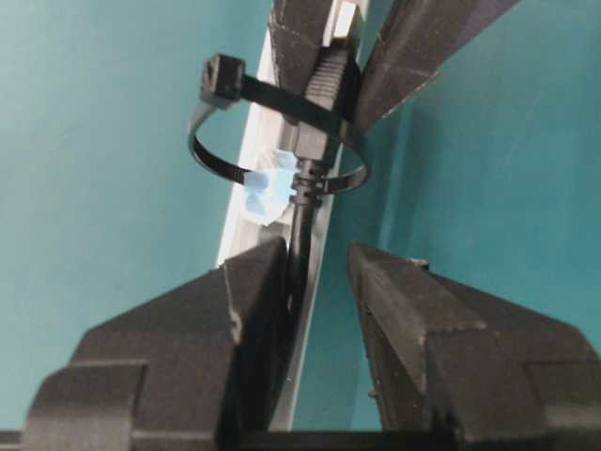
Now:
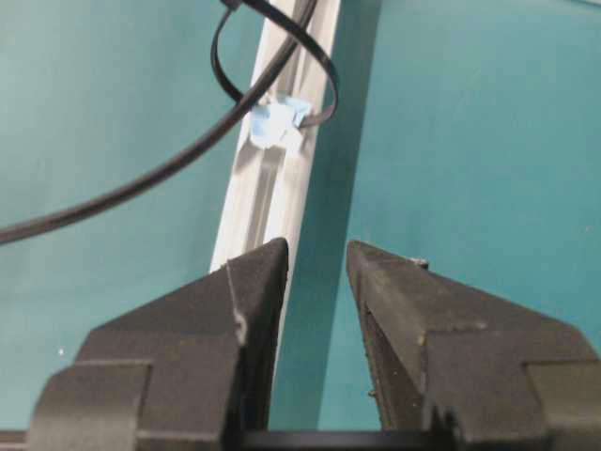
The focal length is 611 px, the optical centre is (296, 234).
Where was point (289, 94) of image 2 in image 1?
[293, 151]
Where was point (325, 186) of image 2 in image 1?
[340, 255]
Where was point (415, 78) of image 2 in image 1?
[460, 105]
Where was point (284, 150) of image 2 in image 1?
[287, 227]
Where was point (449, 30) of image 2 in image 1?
[506, 37]
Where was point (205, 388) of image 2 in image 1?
on the gripper
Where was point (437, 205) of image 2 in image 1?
[483, 278]
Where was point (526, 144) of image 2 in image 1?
[599, 193]
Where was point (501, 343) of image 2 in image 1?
on the gripper
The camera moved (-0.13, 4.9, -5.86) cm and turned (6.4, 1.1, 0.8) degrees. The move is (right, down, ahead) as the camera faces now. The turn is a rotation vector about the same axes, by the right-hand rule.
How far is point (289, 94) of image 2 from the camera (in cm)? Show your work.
Match in image 1: (293, 151)
Lens distortion: small
Without the rotation = (293, 151) rotated by (-6.4, -1.1, -0.8) degrees = (281, 220)
Disparity in y = 220 − 94 = 126 px
Pixels from centre = 220 − 234 = -14 px
Depth = (focal length × move down − pixels from centre × move ahead) ÷ disparity = (611 × 4.9 − (-14) × (-5.86)) ÷ 126 = (2993.9 − 82.04) ÷ 126 = 2911.86 ÷ 126 = 23.1 cm
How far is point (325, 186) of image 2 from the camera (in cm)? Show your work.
Match in image 1: (340, 255)
Lens distortion: small
Without the rotation = (340, 255) rotated by (-6.4, -1.1, -0.8) degrees = (329, 323)
Disparity in y = 323 − 186 = 137 px
Pixels from centre = 323 − 234 = 89 px
Depth = (focal length × move down − pixels from centre × move ahead) ÷ disparity = (611 × 4.9 − 89 × (-5.86)) ÷ 137 = (2993.9 − (-521.54)) ÷ 137 = 3515.44 ÷ 137 = 25.7 cm
